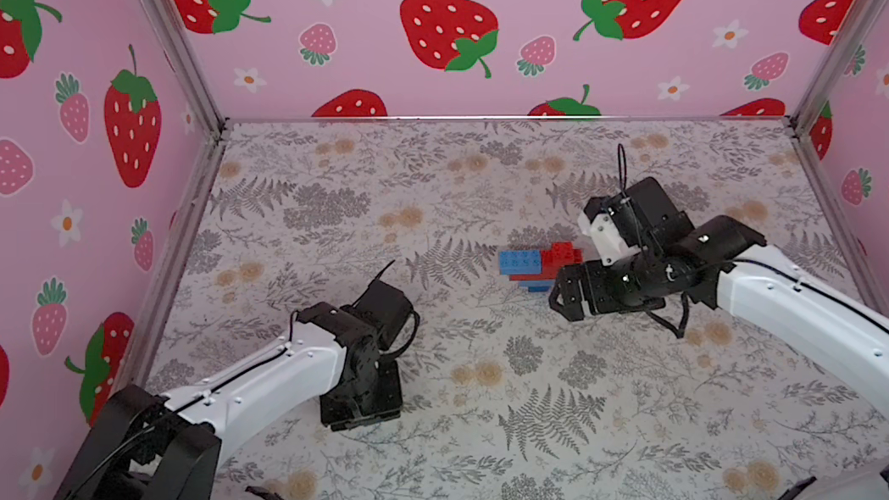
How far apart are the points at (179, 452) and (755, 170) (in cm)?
105.6
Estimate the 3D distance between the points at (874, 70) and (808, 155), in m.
0.229
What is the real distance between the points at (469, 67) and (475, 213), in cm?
28.7
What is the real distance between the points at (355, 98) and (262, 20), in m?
0.228
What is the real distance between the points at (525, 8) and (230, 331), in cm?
72.1
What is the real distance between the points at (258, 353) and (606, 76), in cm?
85.2
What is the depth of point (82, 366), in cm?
87.0
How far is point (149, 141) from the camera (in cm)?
104.6
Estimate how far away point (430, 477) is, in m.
0.821
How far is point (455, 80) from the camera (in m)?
1.186
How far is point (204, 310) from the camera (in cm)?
97.4
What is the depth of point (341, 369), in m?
0.615
